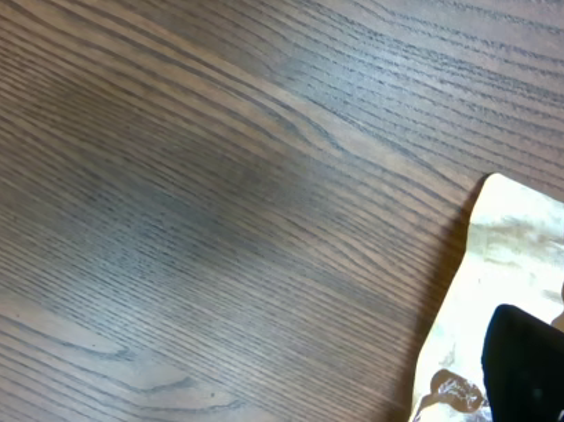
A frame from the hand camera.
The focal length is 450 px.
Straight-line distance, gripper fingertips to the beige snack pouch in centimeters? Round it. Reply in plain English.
Distance from the fingertips to the beige snack pouch: 21 centimeters.
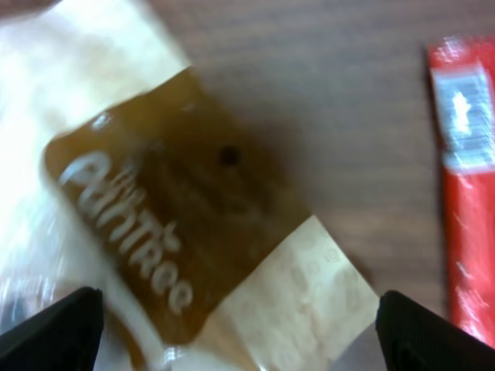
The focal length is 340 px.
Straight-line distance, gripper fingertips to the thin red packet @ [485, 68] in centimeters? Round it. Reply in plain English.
Distance from the fingertips to the thin red packet: 11 centimeters.
